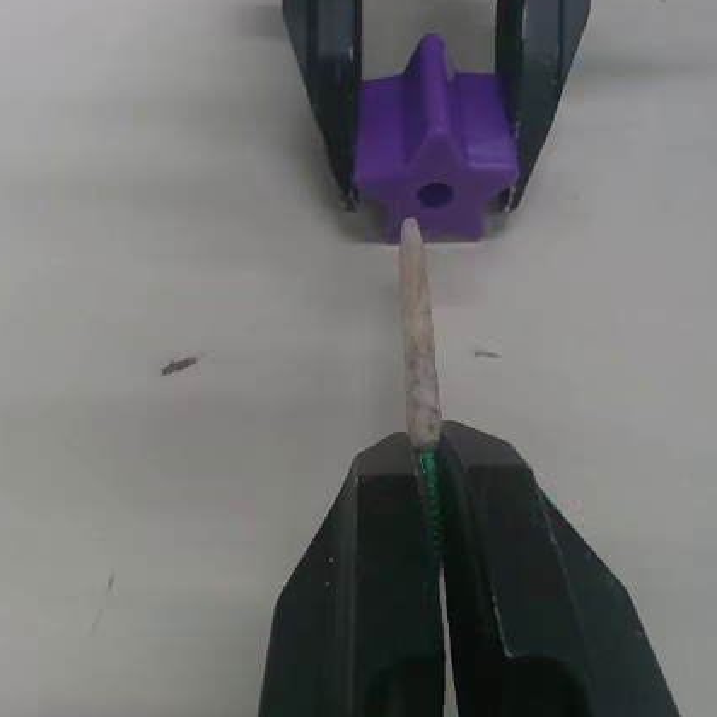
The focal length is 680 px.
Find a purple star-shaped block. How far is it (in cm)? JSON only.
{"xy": [436, 156], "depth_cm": 12.9}
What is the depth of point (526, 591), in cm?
6.2
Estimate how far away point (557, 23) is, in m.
0.128
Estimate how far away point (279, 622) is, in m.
0.066
